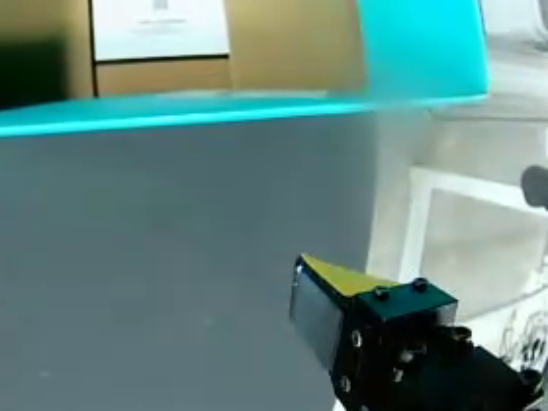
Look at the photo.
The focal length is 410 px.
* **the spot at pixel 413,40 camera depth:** 11.7 inches.
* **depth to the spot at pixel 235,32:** 13.0 inches.
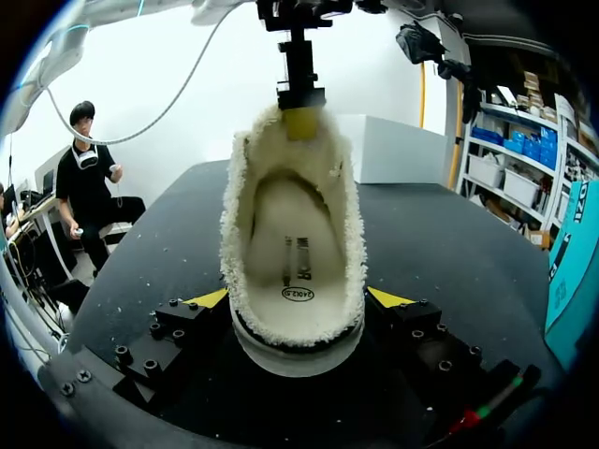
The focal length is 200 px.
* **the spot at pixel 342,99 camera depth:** 50.9 inches.
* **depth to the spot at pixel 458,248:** 7.2 inches.
